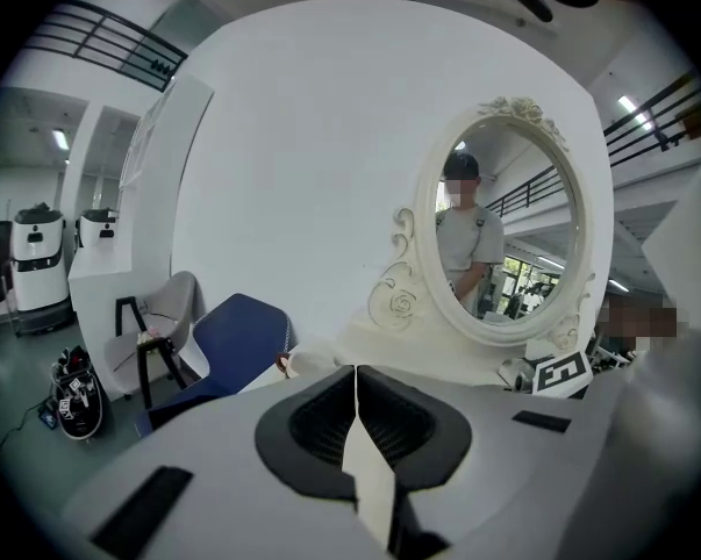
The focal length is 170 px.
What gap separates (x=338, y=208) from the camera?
449 millimetres

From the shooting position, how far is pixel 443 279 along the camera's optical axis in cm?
37.8

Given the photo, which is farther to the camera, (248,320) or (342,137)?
(248,320)

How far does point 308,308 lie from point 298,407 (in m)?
0.47

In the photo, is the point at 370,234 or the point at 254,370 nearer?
the point at 370,234

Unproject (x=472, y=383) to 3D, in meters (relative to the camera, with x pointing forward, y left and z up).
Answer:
(0.294, -0.258, -0.221)

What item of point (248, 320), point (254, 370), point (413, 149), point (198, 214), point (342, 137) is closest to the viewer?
point (413, 149)

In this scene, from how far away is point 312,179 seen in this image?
18.21 inches

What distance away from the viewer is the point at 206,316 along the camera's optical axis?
57.7 cm

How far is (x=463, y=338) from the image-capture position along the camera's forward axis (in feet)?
1.26

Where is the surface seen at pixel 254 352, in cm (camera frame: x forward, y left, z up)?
(51.6, 32.0, -24.1)

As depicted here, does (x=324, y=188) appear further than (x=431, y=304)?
Yes

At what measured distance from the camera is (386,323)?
42.8 cm

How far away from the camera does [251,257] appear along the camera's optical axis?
1.839 feet

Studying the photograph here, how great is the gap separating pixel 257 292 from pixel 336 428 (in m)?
0.59

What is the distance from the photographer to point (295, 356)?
1.059ft

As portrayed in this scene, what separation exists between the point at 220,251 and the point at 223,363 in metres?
0.43

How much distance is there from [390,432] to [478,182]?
20.72 inches

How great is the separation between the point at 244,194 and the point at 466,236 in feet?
2.35

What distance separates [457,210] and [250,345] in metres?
0.73

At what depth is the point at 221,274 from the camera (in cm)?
62.4

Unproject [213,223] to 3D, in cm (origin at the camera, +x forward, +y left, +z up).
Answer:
(61.2, 57.5, 23.8)

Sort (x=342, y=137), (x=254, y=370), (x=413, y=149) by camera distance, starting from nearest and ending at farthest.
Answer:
(x=413, y=149) < (x=342, y=137) < (x=254, y=370)
